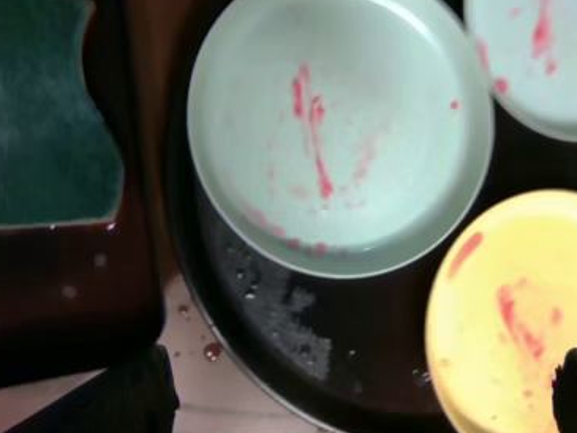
Side of the teal sponge at (22, 106) the gripper is on (as seen in the image): right
the location of the teal sponge at (22, 106) relative to the round tray at (277, 326), in camera left/right, up/down, forward/back: 11.2 cm to the left, 12.3 cm up and 6.5 cm back
